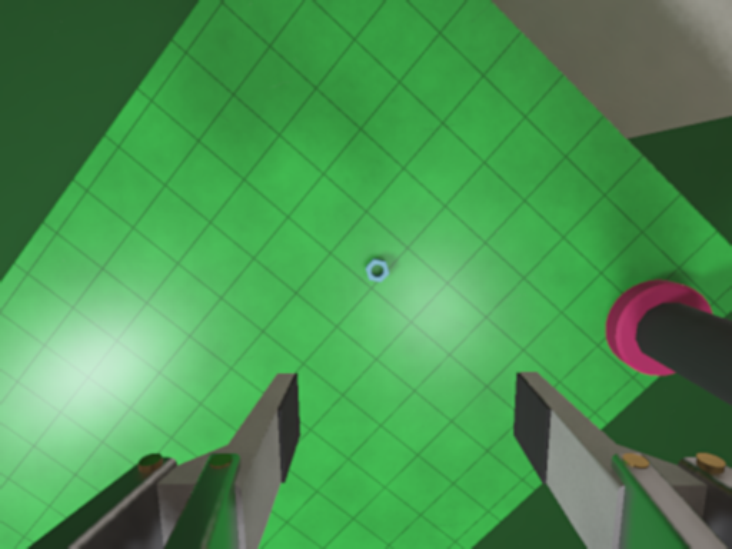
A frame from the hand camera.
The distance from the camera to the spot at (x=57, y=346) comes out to 39.8 centimeters.
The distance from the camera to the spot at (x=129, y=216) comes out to 37.2 centimeters.
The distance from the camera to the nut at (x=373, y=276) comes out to 37.1 centimeters.
